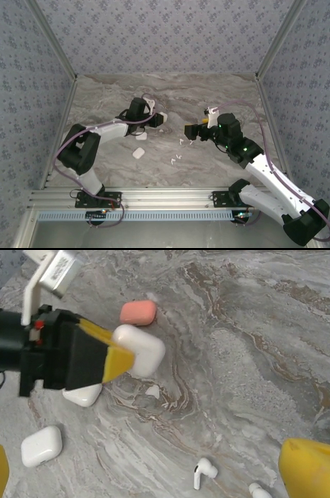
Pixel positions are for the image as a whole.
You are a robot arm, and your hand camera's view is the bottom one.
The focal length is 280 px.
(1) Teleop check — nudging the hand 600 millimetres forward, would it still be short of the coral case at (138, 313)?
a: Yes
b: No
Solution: b
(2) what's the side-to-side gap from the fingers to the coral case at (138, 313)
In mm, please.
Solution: Left: 3 millimetres
